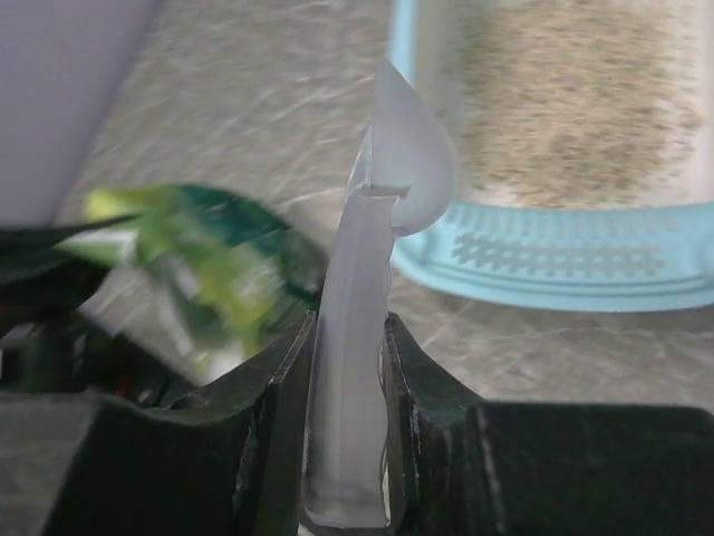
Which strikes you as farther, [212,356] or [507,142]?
[507,142]

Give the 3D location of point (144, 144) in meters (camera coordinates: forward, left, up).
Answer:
(0.685, 0.347, 0.190)

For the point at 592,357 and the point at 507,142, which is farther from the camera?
the point at 507,142

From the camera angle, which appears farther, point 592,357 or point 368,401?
point 592,357

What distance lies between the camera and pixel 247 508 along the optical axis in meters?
0.068

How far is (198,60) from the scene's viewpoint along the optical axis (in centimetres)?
68.0

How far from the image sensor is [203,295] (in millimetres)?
350

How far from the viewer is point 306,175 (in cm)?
57.8

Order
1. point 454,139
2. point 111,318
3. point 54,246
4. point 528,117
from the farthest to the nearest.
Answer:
point 111,318 > point 454,139 > point 528,117 > point 54,246

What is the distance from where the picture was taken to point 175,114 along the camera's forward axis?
0.675 metres

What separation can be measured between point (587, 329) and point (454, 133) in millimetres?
262

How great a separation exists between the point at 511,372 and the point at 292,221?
1.051ft

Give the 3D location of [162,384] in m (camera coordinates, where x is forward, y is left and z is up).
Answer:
(0.583, 0.271, -0.159)

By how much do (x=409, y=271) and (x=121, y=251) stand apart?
0.242 m

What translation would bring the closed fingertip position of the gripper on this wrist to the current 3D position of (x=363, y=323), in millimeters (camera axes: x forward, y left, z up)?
(-13, -5, 1)

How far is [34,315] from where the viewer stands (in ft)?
1.065

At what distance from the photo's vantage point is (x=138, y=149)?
68.7 centimetres

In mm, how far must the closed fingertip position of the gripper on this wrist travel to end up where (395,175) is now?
60

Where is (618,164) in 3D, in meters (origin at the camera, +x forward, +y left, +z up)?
(0.450, -0.262, 0.104)

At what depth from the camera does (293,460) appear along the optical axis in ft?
0.320

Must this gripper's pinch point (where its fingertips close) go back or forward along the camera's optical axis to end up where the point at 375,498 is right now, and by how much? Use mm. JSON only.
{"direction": "back", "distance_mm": 38}

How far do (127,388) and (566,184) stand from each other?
0.611m

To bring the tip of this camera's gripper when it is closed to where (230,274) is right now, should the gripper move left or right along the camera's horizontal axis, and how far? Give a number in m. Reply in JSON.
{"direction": "left", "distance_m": 0.110}

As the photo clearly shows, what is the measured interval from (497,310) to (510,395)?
8.8 cm

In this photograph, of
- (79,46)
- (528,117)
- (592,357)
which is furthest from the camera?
(79,46)

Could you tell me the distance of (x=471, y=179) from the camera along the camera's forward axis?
50.1 centimetres

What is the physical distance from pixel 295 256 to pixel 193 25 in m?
0.481
